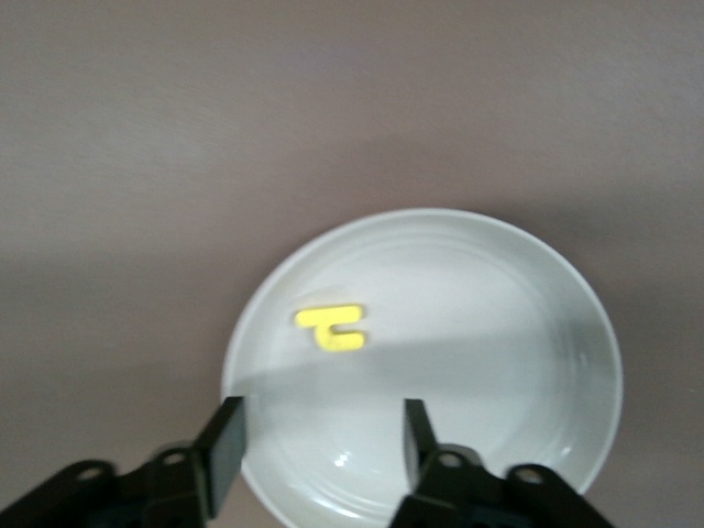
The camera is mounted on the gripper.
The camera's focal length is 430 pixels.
<question>By how much, and which way, is the cream-beige round plate at pixel (496, 287) off to the side of the gripper in mm? Say it as you would aloud.</question>
<answer>Right by eighty-three millimetres</answer>
<question>Given the wrist camera frame, should the end effector be moved up or down to point directly at the cream-beige round plate at pixel (496, 287)?</question>
<answer>Up</answer>
<question>How far does the TCP still need to travel forward to reach the level of the cream-beige round plate at pixel (496, 287) in mm? Say it as you would aloud.</question>
<answer>Fifty-seven millimetres</answer>
